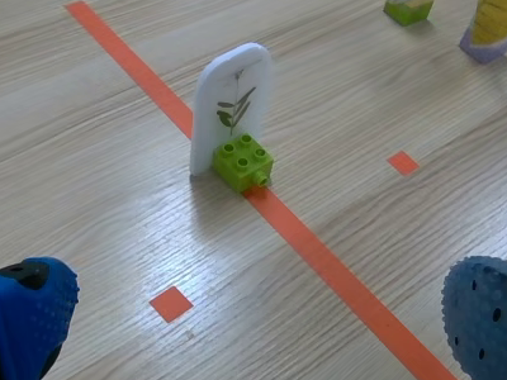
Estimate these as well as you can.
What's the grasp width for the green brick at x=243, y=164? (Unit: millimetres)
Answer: 42
